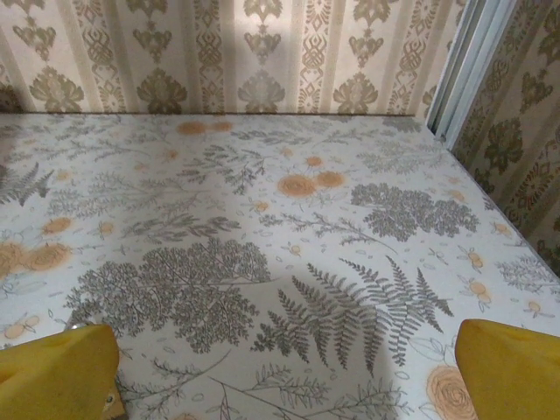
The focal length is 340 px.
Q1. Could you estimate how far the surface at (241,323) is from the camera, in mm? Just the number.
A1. 250

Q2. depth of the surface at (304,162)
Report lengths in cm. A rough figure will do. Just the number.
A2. 42

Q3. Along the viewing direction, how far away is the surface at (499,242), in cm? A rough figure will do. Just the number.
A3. 33

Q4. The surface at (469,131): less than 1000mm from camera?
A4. Yes

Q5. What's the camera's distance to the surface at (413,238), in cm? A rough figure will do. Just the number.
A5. 33

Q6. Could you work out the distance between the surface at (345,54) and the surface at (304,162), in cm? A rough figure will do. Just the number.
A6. 18

